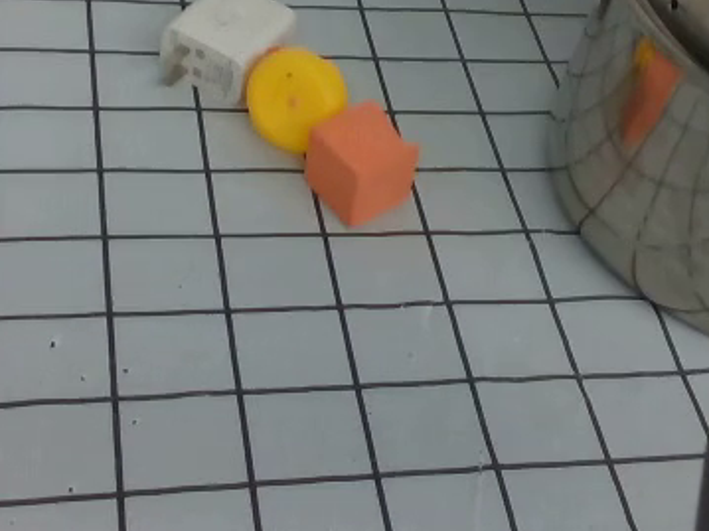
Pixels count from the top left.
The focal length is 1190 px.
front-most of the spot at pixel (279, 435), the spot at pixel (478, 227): The spot at pixel (279, 435)
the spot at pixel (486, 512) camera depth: 0.457 m
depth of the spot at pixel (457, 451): 0.472 m
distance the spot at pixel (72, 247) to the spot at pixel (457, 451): 0.181 m
